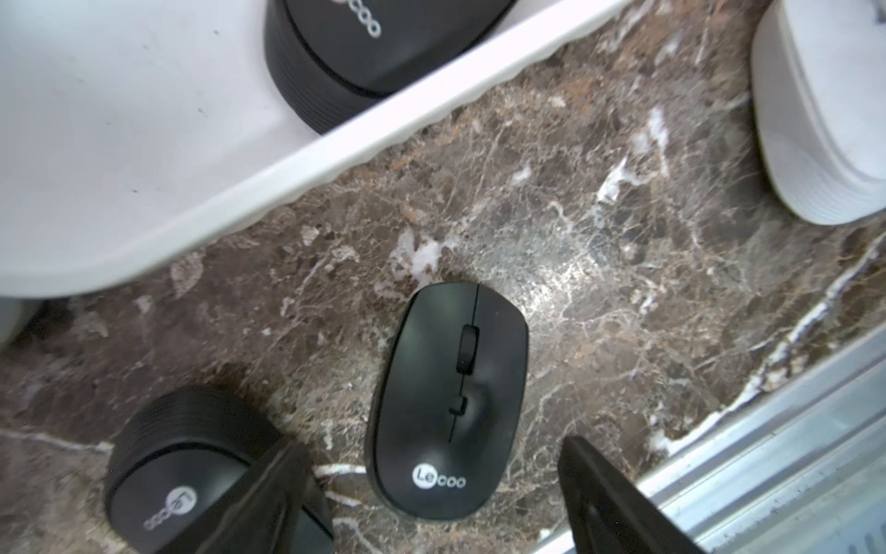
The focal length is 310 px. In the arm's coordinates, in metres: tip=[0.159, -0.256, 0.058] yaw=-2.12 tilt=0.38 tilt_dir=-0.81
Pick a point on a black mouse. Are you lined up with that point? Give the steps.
Black mouse: at (447, 400)
Where the gripper would land: (427, 414)
Error right in the image ≈ 0.008 m
Error up in the image ≈ 0.004 m
Image right, in the arm's axes = (cos(yaw), sin(yaw)) = (cos(-2.12), sin(-2.12)) = (-0.522, -0.853)
Image up, in the arm's axes = (-sin(yaw), cos(yaw)) = (0.853, -0.522)
Move = error right × image right + error up × image up = 0.008 × (-0.522, -0.853) + 0.004 × (0.853, -0.522) = (-0.001, -0.009) m
Goal = tip + move = (0.159, -0.256) + (-0.001, -0.009) = (0.158, -0.265) m
Length of the move = √((-0.001)² + (-0.009)²) = 0.009 m
Lined up (within 0.02 m)? 0.009 < 0.02, so yes
